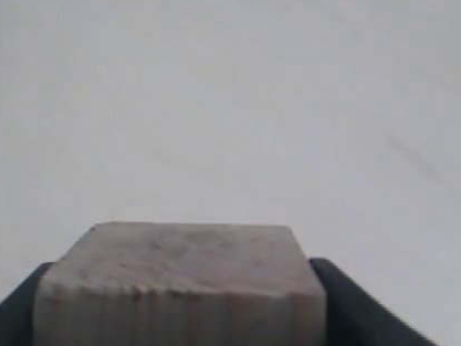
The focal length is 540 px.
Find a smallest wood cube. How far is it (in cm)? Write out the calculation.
Pixel: (182, 331)
Opposite edges: (34, 329), (324, 329)
Size in the image = 324 − 34 = 290 px
Real size ≈ 4.6 cm
Depth = focal length × real size / size in the image = 540 × 4.6 / 290 = 8.6 cm
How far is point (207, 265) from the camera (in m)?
0.099
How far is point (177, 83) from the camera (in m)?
0.252
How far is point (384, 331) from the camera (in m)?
0.084
